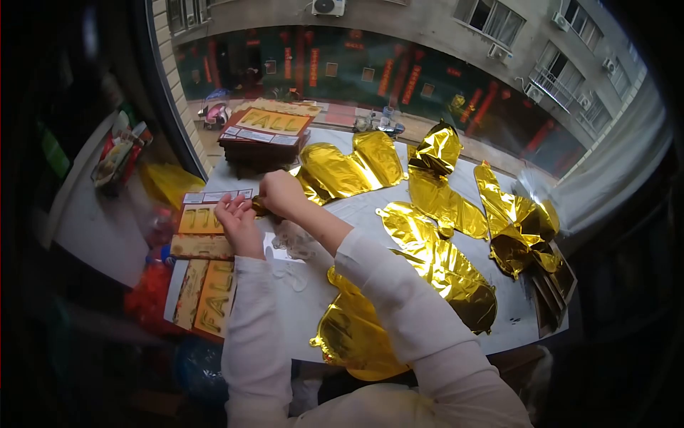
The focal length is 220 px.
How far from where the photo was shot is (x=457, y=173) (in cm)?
60.5

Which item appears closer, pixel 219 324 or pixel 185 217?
pixel 219 324

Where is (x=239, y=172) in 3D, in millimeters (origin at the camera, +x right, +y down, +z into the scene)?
(-285, -143, 505)

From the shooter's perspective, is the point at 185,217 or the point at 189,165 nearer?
the point at 185,217

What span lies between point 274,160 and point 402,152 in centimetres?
36.2

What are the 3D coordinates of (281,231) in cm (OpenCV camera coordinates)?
(-13.9, 0.8, 43.6)

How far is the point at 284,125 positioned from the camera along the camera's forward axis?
448 millimetres

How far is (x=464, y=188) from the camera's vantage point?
0.58 m

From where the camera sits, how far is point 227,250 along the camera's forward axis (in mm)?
391

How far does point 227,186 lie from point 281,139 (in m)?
0.18

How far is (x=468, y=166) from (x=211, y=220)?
2.505 feet

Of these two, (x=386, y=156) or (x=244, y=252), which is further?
(x=386, y=156)

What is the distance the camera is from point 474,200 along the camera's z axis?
0.56 metres

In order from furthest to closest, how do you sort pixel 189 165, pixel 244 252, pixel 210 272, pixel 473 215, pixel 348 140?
pixel 189 165 > pixel 348 140 > pixel 473 215 > pixel 210 272 > pixel 244 252

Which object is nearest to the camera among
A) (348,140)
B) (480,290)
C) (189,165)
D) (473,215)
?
(480,290)

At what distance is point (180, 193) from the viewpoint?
731mm

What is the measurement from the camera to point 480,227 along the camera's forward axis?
0.52 meters

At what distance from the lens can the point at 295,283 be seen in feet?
1.31

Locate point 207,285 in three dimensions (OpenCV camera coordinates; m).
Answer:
(-0.285, 0.116, 0.363)

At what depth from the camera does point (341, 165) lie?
21.53 inches

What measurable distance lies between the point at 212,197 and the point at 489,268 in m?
0.71

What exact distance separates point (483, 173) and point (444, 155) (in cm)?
19.9

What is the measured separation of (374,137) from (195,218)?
0.53 m
